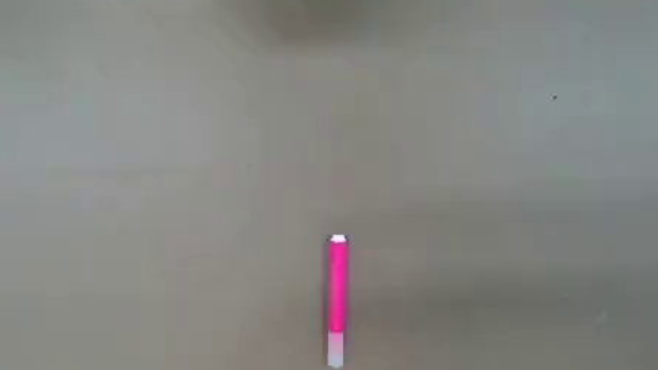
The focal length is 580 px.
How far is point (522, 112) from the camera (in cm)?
54.5
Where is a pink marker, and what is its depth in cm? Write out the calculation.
Pixel: (337, 242)
Opposite edges: (335, 367), (339, 235)
Apparent span = √((339 - 335)² + (367 - 235)²) = 132 px
Physical span ≈ 13.4 cm
Distance = focal length · physical span / apparent span = 580 · 13.4 / 132 = 58.9 cm
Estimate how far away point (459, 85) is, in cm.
54.2
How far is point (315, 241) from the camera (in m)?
0.568
